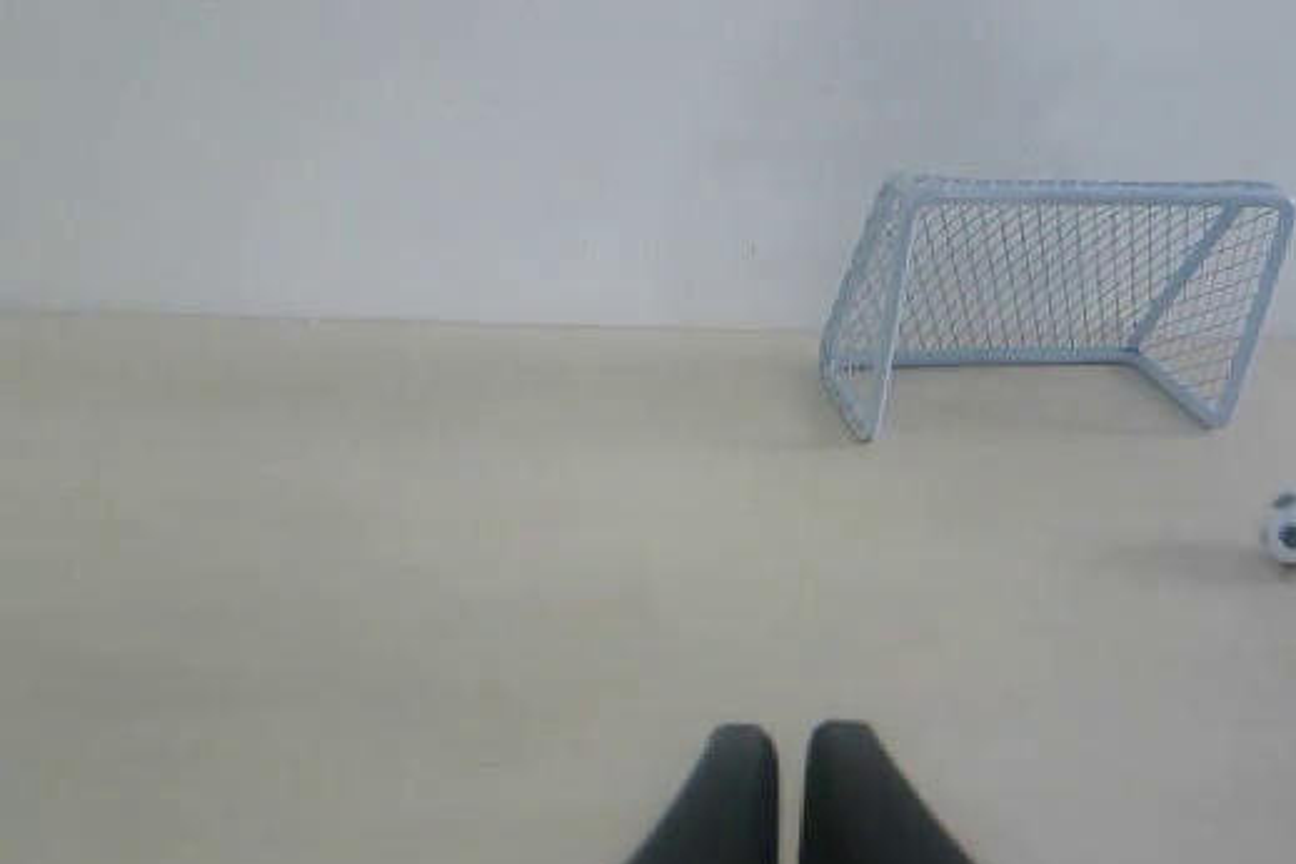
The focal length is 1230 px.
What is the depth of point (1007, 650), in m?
0.466
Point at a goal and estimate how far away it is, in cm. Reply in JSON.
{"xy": [975, 273], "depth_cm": 68.3}
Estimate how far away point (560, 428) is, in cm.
59.5
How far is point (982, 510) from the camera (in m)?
0.557
